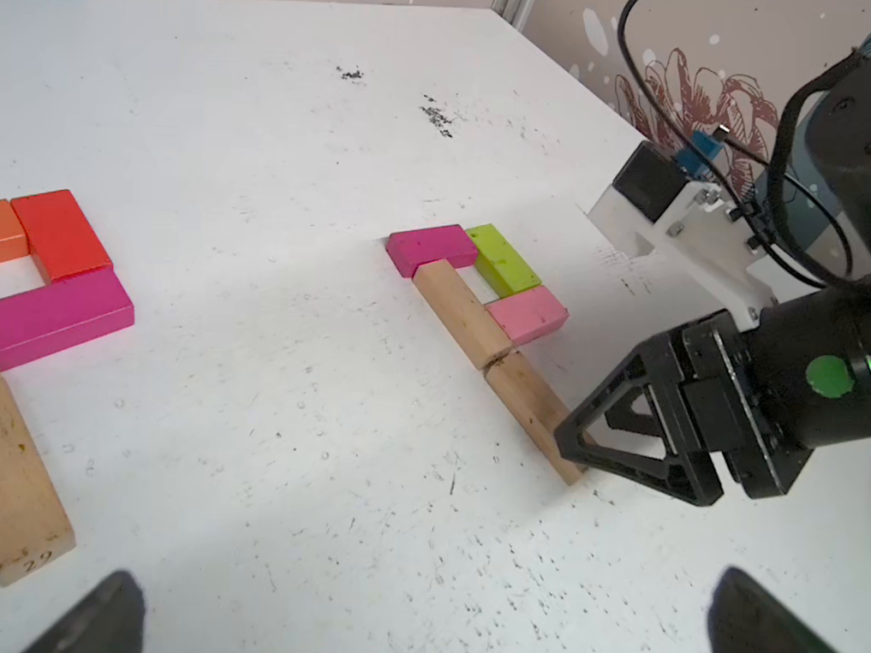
[INFO] the pink brick at (x=531, y=313) lateral displacement: Right: 7.4 cm.
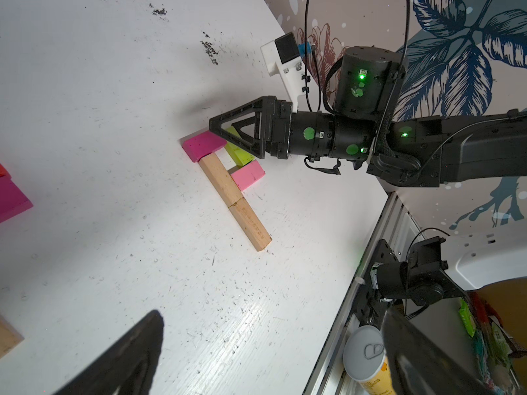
[INFO] the pink block at (x=206, y=143) lateral displacement: Left: 9.5 cm.
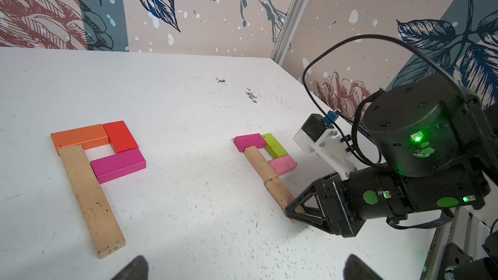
[INFO] the lime-green block at (x=274, y=148) lateral displacement: Right: 6.2 cm.
